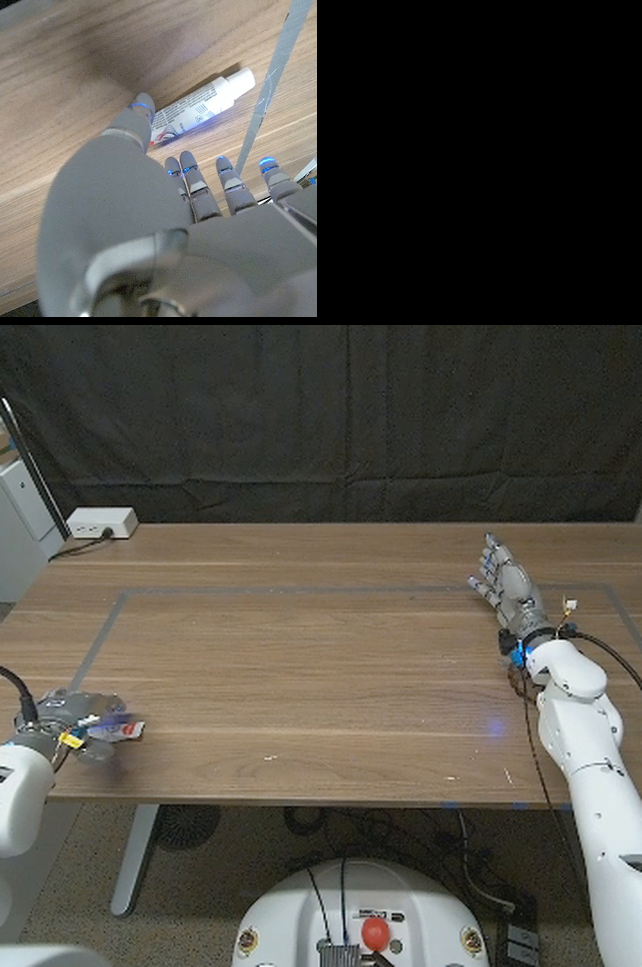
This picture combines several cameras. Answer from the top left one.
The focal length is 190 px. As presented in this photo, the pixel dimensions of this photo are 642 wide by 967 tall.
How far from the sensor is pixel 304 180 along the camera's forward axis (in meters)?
1.56

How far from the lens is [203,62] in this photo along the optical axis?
15.3 cm

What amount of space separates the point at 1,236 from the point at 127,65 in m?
0.28

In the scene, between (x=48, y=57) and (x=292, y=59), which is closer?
(x=48, y=57)

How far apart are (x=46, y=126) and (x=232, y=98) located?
0.15 m

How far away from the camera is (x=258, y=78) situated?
0.19 meters

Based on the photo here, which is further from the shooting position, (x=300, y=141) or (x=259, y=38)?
(x=300, y=141)

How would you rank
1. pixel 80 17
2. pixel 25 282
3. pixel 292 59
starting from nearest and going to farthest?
pixel 80 17
pixel 292 59
pixel 25 282

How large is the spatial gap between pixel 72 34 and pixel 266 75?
0.556 ft

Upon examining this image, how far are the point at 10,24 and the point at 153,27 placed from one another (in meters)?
0.07

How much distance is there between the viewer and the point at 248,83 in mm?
158

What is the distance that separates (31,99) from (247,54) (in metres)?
0.17

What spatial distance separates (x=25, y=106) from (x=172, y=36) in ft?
0.35

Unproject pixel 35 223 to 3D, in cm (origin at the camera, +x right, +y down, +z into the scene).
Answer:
(-16.7, 8.1, 26.1)

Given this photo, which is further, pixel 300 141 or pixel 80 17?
pixel 300 141

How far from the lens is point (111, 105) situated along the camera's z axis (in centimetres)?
15.6

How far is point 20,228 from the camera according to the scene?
0.851ft

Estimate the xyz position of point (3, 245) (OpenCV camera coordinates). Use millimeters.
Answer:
(-227, 117, 282)

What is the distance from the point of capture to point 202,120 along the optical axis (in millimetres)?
168

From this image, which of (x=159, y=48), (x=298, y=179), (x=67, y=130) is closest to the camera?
(x=159, y=48)

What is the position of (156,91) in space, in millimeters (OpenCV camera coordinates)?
(-2, -49, 159)

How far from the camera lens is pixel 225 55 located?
15.5cm

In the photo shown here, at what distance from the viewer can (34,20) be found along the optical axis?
4.01 inches
